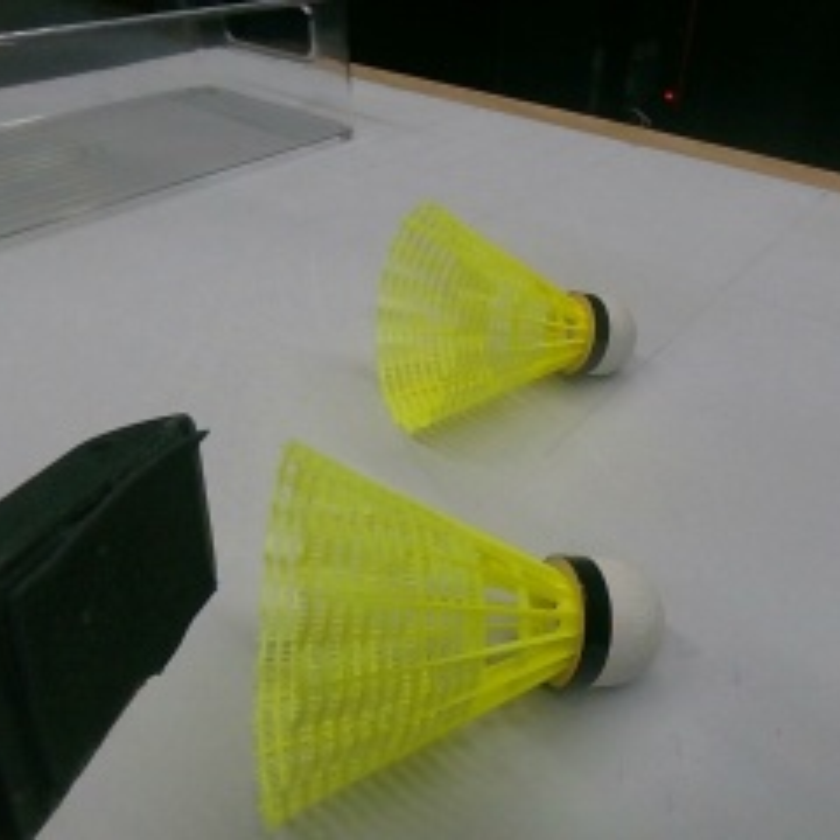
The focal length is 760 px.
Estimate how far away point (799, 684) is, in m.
0.165
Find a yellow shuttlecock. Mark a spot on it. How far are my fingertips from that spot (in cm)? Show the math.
Where the fingertips would meet: pixel (576, 463), depth ≈ 11.2 cm
Yellow shuttlecock: pixel (484, 327), depth ≈ 21.7 cm
Forward = object depth - fingertip depth = 21.7 - 11.2 = 10.5 cm
Right of the fingertips ≈ -1.8 cm
Down from the fingertips ≈ -3.3 cm
Distance = sqrt(forward^2 + right^2 + down^2) = sqrt(10.5^2 + (-1.8)^2 + (-3.3)^2) = 11.2 cm
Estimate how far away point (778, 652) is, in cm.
17.0
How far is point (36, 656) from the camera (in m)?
0.058
